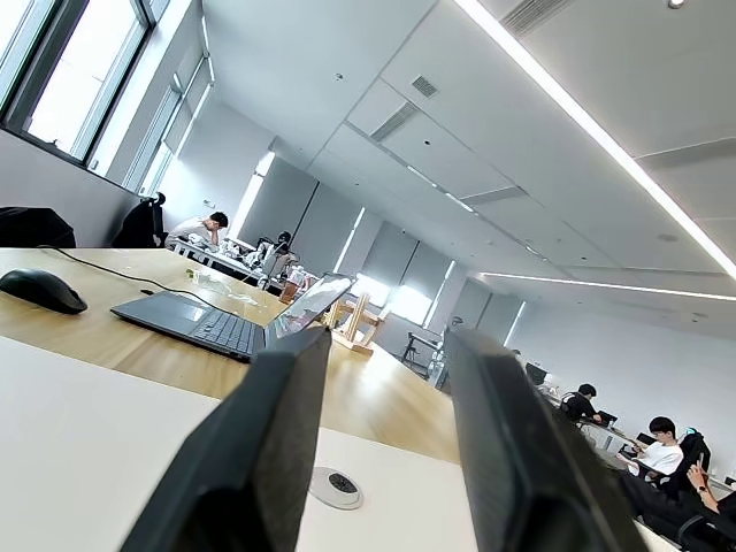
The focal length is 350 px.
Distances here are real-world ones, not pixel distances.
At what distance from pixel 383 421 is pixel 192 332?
1.150ft

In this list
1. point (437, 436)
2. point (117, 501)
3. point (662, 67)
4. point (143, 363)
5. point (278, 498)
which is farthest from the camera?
point (662, 67)

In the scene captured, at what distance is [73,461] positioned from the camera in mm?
222

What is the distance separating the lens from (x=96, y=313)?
48.1 cm

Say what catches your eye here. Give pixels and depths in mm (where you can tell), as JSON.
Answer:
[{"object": "dark mouse", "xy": [40, 290], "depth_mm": 439}, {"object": "wooden desk", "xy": [380, 398]}, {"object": "open laptop", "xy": [217, 322]}]

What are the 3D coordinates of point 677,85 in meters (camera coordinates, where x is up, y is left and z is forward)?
(1.177, -1.645, 1.875)

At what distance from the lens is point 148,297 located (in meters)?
0.63

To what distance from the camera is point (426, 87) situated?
2.70 metres

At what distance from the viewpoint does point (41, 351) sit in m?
0.31

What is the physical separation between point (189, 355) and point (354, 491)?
0.30m

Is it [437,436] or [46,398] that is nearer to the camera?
[46,398]

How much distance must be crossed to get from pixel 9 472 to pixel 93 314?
342mm

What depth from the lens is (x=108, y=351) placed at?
1.306ft

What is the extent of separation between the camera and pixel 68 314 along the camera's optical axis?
444 millimetres

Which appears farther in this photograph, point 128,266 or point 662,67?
point 662,67

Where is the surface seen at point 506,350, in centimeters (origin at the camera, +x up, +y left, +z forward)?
(-1.1, -3.0, 8.0)

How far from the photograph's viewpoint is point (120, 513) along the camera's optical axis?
0.670 ft

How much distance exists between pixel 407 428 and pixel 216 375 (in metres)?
0.35
